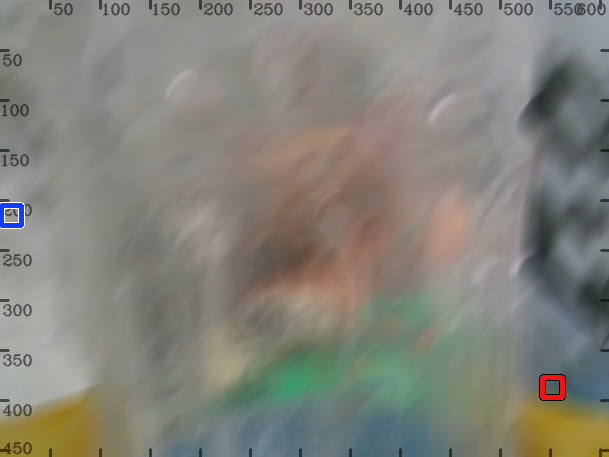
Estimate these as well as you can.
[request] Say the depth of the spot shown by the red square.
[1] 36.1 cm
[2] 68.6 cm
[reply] 1
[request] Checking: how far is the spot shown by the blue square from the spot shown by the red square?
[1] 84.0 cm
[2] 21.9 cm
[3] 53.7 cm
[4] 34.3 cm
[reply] 4
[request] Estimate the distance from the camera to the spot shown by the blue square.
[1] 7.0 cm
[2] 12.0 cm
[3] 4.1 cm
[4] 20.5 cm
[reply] 4
